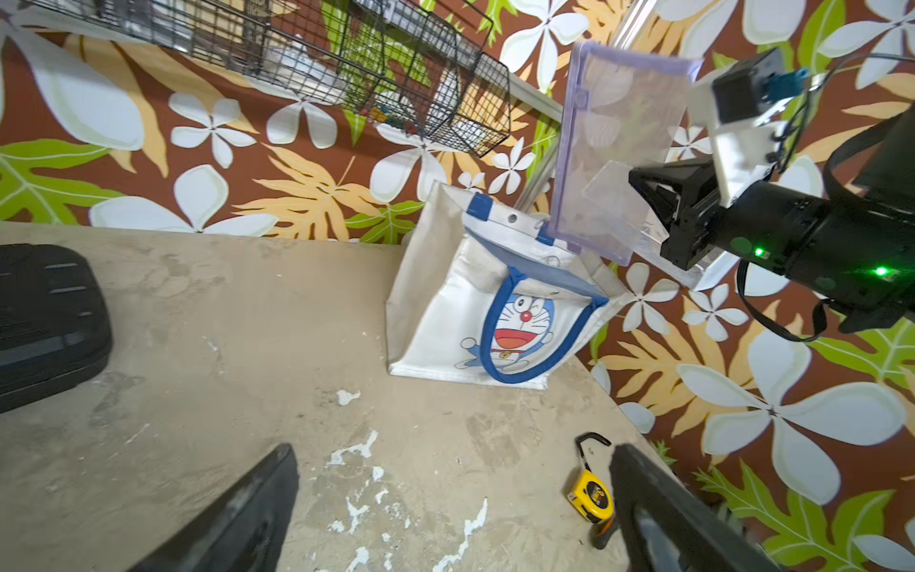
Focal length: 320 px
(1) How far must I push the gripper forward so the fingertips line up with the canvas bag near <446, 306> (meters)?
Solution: 0.31 meters
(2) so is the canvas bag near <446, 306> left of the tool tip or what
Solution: Yes
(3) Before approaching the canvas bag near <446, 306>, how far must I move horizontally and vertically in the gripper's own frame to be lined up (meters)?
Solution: Left 0.01 meters, down 0.13 meters
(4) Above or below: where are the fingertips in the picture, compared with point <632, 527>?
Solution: Above
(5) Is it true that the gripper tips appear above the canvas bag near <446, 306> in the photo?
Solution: No
